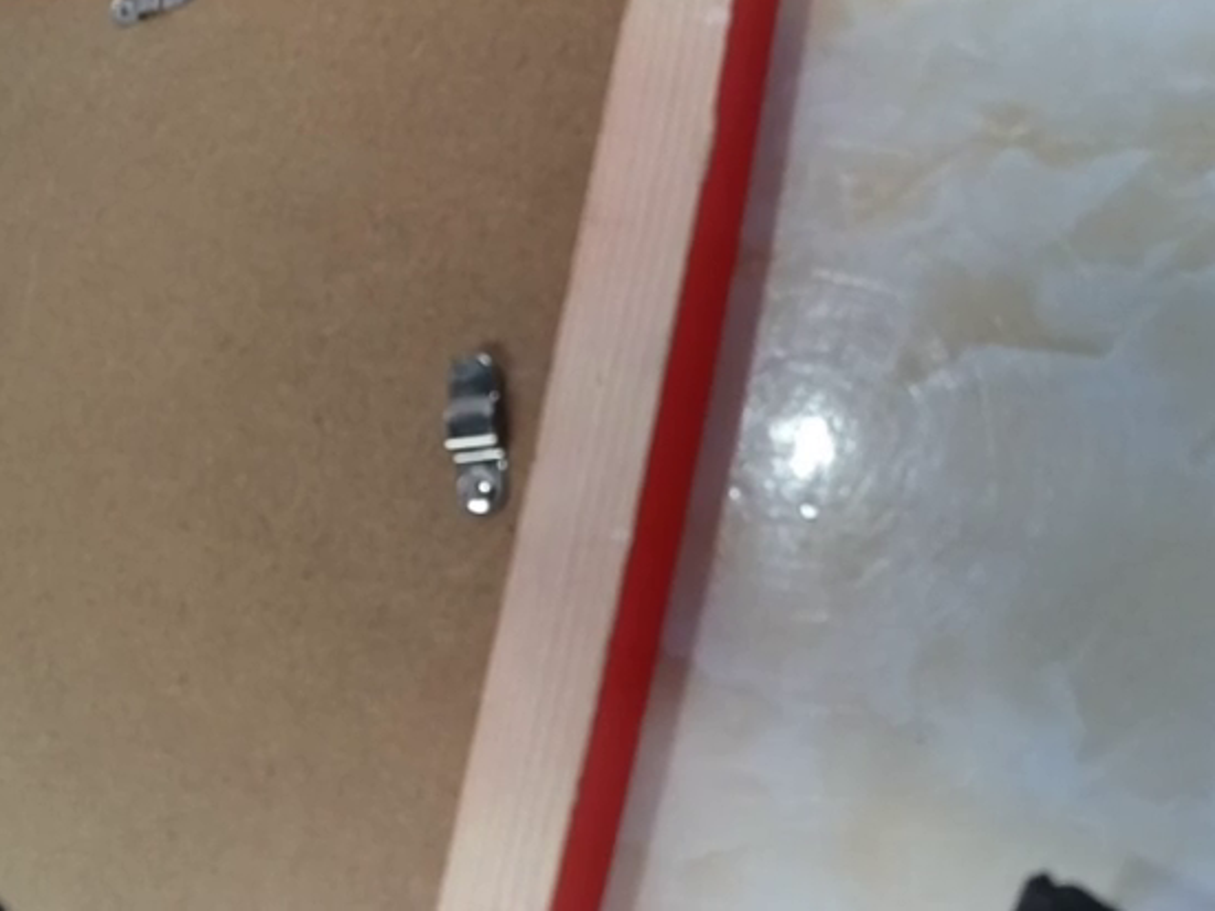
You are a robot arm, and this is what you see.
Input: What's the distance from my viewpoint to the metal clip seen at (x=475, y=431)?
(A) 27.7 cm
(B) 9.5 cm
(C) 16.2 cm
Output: C
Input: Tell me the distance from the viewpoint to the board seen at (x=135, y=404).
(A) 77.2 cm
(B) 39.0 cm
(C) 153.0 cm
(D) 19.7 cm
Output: D
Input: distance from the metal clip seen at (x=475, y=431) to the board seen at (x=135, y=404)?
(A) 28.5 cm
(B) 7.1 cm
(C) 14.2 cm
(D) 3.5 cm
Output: B
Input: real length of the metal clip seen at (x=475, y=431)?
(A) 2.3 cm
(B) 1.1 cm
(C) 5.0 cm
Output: A
